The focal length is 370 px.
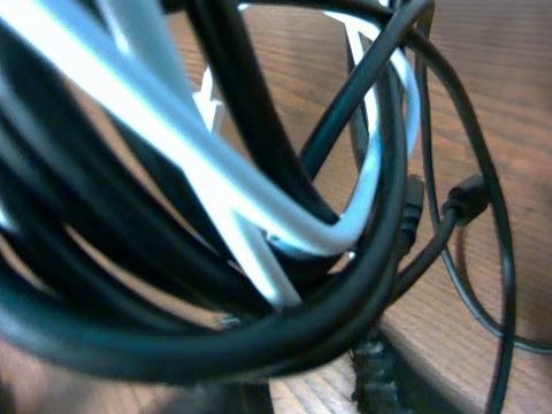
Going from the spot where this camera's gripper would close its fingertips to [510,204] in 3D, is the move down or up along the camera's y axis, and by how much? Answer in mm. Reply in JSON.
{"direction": "up", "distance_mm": 36}

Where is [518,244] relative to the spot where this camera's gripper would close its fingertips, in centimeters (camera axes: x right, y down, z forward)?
(12.1, -1.5, 9.1)

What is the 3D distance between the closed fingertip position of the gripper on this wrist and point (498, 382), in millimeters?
130

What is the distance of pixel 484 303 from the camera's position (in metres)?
0.18

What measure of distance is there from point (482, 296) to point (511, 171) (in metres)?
0.07

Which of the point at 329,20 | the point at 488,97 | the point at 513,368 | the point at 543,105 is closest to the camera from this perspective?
the point at 513,368

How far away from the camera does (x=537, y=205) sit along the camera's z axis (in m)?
0.19

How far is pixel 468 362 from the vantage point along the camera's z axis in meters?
0.18

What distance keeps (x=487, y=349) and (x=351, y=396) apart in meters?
0.14

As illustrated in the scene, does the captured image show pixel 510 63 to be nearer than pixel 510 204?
No

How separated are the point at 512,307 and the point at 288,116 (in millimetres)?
227

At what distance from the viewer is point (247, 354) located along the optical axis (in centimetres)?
6.2

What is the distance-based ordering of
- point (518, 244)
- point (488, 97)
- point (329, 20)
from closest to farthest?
point (518, 244) < point (488, 97) < point (329, 20)

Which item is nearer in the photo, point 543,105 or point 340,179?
point 543,105

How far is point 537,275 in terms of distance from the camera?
175mm

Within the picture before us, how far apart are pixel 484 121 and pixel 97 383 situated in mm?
357

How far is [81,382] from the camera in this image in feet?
1.08

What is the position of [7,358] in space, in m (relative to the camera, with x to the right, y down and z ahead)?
(-0.291, 0.164, 0.414)

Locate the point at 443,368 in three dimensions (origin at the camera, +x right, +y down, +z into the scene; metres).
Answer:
(0.083, 0.080, 0.181)

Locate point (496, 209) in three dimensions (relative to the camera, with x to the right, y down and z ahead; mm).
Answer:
(117, 2, 193)

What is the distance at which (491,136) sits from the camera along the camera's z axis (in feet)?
0.71

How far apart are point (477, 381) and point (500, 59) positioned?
7.82 inches

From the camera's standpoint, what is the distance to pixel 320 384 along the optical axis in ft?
0.70

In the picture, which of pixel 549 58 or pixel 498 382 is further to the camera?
pixel 549 58

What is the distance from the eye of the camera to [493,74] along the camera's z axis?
235mm

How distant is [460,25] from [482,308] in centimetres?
20.6
